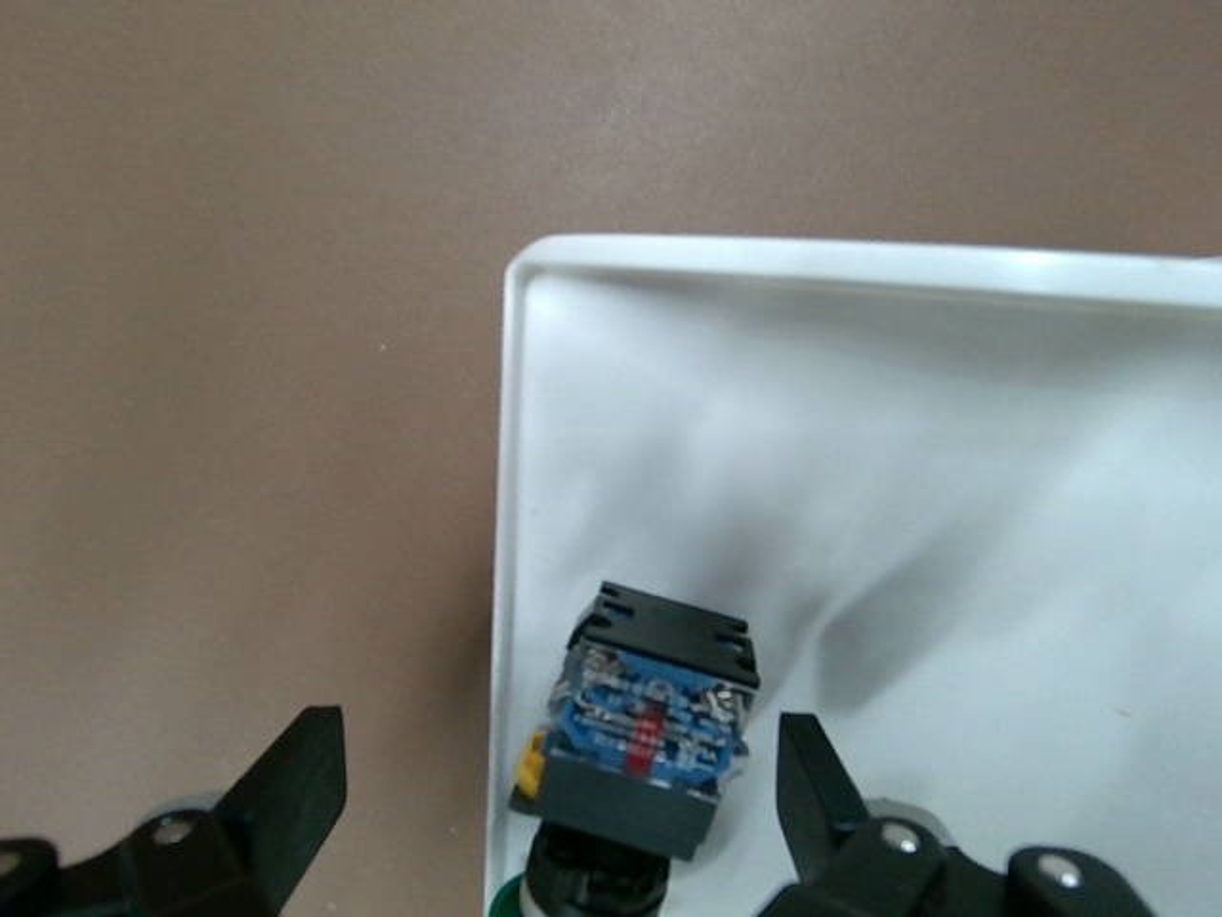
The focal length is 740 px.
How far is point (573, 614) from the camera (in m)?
0.237
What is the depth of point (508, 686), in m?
0.250
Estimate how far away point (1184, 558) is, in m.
0.207
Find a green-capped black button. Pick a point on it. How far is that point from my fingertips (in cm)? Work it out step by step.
Where the fingertips would meet: pixel (567, 730), depth ~ 16.4 cm
Green-capped black button: pixel (644, 723), depth ~ 14.5 cm
Ahead = object depth - fingertip depth = 14.5 - 16.4 = -1.9 cm
Right of the fingertips ~ 1.6 cm
Down from the fingertips ~ -0.8 cm
Total distance = sqrt(ahead**2 + right**2 + down**2) = sqrt((-1.9)**2 + 1.6**2 + (-0.8)**2) = 2.6 cm
